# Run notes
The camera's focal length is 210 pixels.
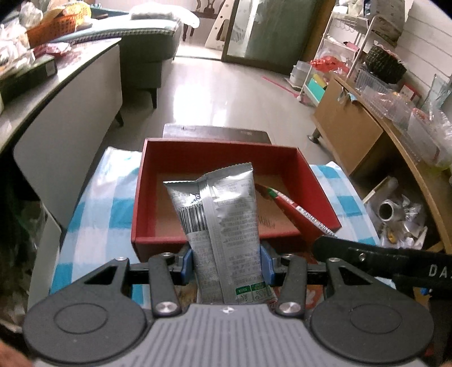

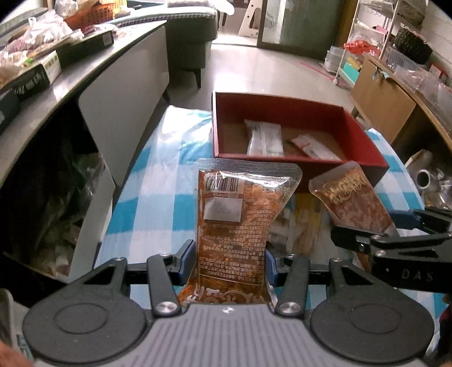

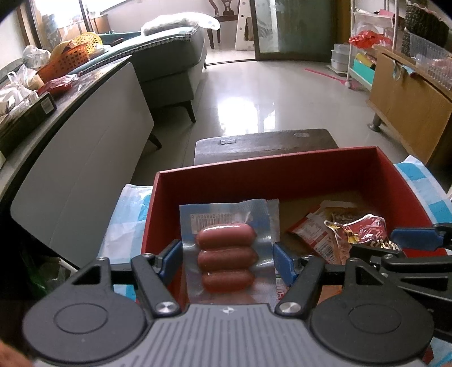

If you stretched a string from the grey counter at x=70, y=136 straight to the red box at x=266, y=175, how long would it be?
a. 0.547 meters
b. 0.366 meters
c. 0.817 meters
b. 0.366 meters
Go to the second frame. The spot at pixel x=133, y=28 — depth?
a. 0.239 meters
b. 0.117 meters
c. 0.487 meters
c. 0.487 meters
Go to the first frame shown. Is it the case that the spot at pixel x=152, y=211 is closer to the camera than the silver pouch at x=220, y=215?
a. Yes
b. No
b. No
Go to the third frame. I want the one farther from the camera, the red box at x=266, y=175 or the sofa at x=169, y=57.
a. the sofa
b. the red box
a. the sofa
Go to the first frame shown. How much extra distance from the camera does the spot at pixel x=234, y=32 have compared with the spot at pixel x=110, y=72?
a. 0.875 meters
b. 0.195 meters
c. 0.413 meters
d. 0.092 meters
a. 0.875 meters
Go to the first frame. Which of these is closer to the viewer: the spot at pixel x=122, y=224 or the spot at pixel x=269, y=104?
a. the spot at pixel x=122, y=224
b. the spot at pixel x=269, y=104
a. the spot at pixel x=122, y=224
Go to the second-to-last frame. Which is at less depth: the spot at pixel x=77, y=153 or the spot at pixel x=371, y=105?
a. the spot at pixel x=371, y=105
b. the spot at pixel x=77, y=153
b. the spot at pixel x=77, y=153
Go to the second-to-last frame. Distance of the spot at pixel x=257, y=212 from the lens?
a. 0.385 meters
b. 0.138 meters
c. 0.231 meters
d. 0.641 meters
b. 0.138 meters
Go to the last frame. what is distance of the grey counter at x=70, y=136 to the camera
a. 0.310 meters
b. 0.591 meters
a. 0.310 meters
